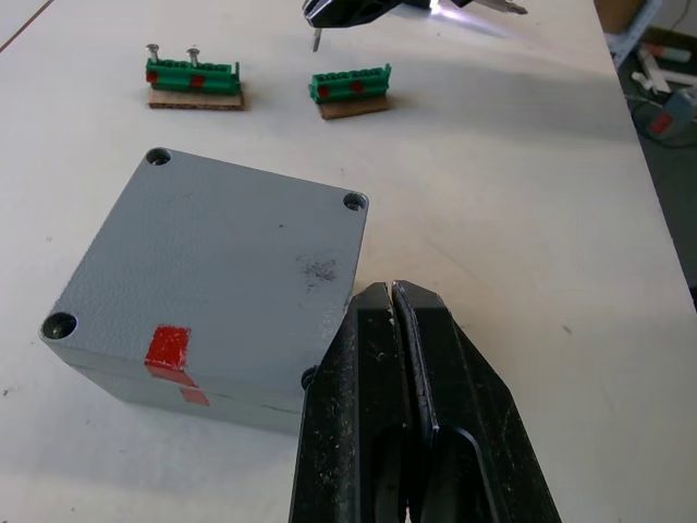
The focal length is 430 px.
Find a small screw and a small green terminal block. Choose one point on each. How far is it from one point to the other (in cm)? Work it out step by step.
Small screw: pixel (154, 48), depth ≈ 21.9 cm
Small green terminal block: pixel (366, 82), depth ≈ 24.6 cm
Offset in the image plane ≈ 11.1 cm
Depth offset = 24.6 - 21.9 = 2.7 cm
Distance = √(offset in the image plane² + depth offset²) = √(11.1² + 2.7²) = 11.4 cm
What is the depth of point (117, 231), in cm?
12.3
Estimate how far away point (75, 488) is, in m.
0.132
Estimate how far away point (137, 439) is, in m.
0.143
